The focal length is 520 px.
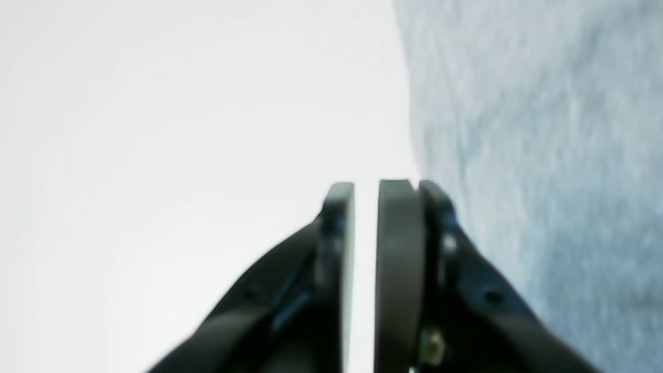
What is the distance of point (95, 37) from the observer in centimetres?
32.4

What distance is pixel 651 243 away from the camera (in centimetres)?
21.2

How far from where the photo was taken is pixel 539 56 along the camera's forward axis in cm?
26.4

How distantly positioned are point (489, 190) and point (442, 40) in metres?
0.091

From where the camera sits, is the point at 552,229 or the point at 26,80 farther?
the point at 26,80

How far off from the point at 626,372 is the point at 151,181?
23.6 centimetres

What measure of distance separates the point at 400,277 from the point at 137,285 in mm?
187

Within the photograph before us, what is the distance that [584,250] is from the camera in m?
0.215

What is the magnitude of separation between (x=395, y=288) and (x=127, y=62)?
10.47 inches

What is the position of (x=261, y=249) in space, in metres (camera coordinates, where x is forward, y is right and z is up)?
(0.243, -0.032, -0.030)

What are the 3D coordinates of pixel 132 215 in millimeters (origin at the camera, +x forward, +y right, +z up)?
(264, -96, -15)

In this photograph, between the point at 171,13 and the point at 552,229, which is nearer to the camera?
the point at 552,229

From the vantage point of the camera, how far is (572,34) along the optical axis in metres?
0.266

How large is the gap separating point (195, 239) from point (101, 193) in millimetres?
59

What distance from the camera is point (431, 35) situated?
28.2 cm

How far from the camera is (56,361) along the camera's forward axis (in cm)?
23.8

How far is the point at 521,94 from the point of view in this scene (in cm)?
25.6

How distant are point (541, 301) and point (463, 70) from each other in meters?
0.126

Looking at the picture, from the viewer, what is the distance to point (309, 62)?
286 mm

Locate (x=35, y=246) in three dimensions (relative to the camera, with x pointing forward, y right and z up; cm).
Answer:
(26.7, -14.4, -3.1)
